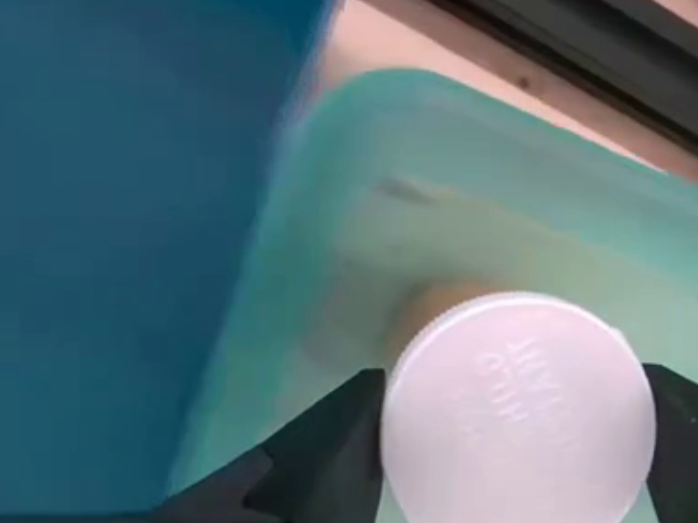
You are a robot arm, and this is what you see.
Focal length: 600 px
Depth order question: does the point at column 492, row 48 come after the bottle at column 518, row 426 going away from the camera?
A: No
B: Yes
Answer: B
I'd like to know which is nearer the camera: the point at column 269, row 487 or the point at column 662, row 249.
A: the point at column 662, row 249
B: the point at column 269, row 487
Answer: B
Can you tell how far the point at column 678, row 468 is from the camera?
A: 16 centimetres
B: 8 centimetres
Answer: B
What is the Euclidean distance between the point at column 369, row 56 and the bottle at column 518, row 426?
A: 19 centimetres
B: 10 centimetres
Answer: B
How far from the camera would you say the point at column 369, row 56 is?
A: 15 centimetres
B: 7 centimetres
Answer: A
